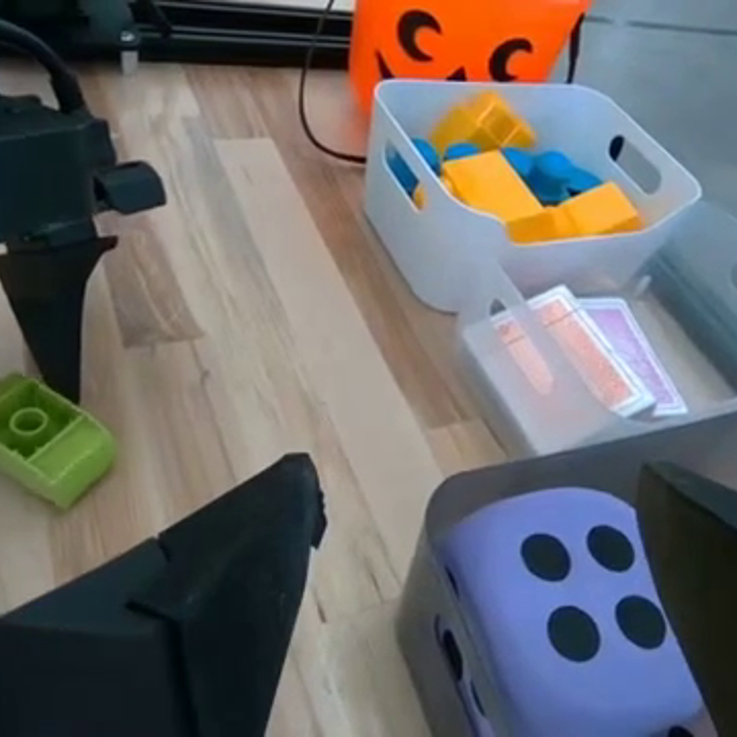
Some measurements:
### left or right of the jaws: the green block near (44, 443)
Left.

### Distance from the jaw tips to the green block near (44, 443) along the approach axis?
14.7 cm.

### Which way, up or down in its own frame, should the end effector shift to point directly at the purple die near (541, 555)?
Down.

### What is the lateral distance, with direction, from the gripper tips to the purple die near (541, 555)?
3.1 cm right.

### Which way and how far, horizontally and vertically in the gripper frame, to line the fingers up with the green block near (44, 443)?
16.3 cm left / 6.6 cm down.

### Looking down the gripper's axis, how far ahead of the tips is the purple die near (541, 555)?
9.1 cm.

